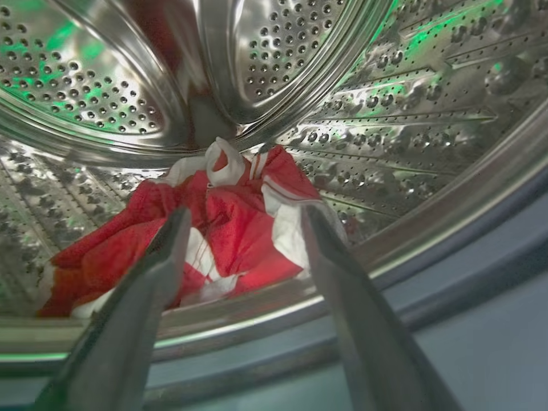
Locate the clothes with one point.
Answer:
(231,234)

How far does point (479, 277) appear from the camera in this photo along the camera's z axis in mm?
134

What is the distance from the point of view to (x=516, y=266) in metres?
0.125

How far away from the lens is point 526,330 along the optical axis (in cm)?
11.8

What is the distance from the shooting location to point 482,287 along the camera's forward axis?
13.2 centimetres

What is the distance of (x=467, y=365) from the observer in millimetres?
127

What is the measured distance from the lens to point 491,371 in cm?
12.2
